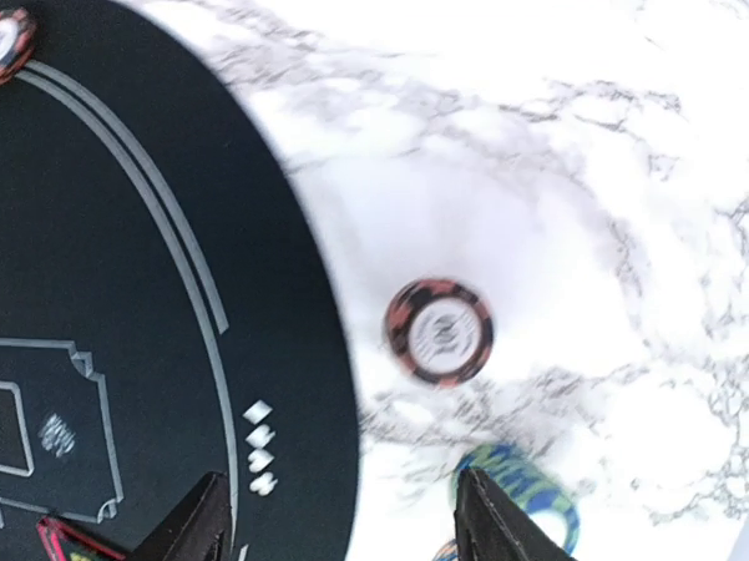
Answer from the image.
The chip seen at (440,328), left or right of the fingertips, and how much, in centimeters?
3.6 cm right

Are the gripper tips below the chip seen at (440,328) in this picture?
yes

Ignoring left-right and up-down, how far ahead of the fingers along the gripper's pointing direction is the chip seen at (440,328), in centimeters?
6.7 cm

